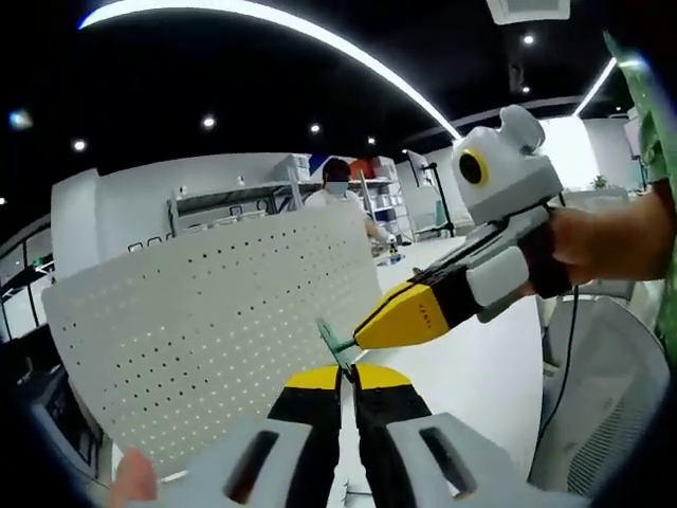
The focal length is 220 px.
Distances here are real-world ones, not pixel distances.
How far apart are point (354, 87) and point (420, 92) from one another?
3.039 ft

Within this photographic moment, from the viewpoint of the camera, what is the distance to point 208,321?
0.936 ft

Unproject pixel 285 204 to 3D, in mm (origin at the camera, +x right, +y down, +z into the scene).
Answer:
(-884, -820, 3223)

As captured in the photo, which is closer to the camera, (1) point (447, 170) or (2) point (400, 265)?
(2) point (400, 265)

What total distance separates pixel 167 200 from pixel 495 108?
5.88m

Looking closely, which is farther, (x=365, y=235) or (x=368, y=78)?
(x=368, y=78)

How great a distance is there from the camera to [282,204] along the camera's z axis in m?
3.21

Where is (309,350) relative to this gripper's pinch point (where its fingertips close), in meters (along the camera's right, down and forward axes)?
(-0.066, 0.131, 0.290)

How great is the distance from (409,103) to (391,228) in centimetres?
248.7

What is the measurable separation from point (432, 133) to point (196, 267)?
5.36m

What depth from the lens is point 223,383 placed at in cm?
28.2

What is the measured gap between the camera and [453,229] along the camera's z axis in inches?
78.15

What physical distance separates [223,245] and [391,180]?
465.3cm

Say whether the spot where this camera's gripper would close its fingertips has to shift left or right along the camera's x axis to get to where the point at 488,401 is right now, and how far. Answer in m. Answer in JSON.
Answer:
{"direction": "right", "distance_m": 0.236}

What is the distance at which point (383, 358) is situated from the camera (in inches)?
19.38

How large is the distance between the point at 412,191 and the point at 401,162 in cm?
85.7

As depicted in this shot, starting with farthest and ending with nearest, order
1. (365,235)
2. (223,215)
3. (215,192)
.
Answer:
(223,215) → (215,192) → (365,235)

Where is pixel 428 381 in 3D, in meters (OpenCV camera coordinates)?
(0.163, 0.234, 0.361)

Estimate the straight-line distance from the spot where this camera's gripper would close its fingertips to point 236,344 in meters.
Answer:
0.27

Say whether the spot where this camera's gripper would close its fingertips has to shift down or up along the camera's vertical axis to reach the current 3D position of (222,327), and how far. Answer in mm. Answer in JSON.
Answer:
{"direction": "down", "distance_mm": 56}

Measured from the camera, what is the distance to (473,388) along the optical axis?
29.4 centimetres

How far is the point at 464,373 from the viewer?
34.2 centimetres

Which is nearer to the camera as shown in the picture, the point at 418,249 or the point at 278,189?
the point at 418,249

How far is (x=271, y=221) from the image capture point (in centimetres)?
38.4

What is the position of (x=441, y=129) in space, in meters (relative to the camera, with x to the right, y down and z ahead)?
(2.203, -2.918, 4.077)

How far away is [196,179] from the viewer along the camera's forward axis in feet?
7.49

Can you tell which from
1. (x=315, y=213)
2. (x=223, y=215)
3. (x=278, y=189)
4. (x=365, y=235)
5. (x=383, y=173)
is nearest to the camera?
(x=315, y=213)
